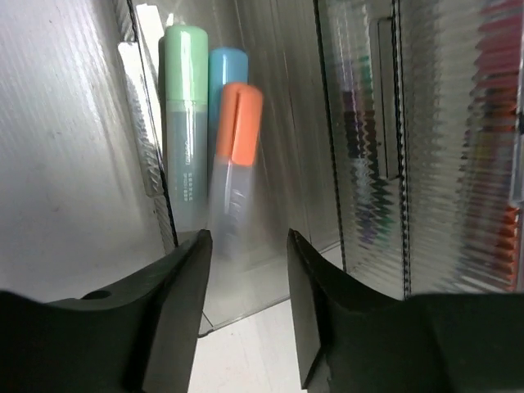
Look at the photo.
(1) What left-right shift would put the TCP in line with the green marker located at 186,41? No need to be exact.
Solution: left: 4 centimeters
(2) How far forward of the tool tip is the green marker located at 186,41, along the tool axis? No need to be exact.
Solution: 9 centimeters
(3) Are my fingertips within 4 centimeters of the orange-capped marker located at 242,100? (yes/no)
Solution: no
